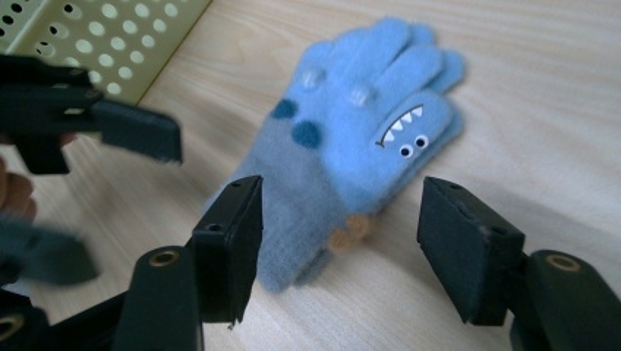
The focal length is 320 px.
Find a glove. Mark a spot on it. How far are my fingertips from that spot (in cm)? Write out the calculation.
Where the fingertips would meet: at (335, 193), depth ≈ 11.2 cm
Glove: at (359, 137), depth ≈ 14.8 cm
Forward = object depth − fingertip depth = 14.8 − 11.2 = 3.6 cm
Right of the fingertips ≈ 1.4 cm
Down from the fingertips ≈ -2.4 cm
Total distance = √(forward² + right² + down²) = √(3.6² + 1.4² + (-2.4)²) = 4.5 cm
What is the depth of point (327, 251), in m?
0.141
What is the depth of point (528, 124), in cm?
12.7
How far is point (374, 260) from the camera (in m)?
0.138
